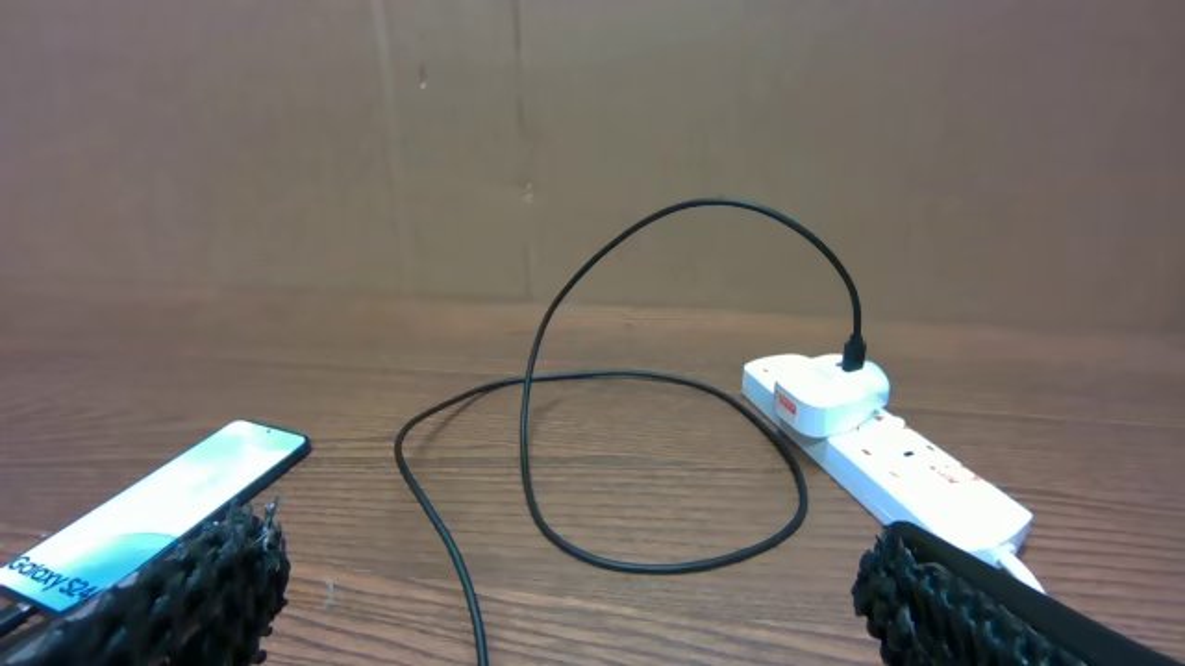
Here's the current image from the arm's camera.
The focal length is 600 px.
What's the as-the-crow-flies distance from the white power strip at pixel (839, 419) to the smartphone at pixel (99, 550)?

I get 43.7 cm.

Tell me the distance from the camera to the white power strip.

37.5 cm from the camera.

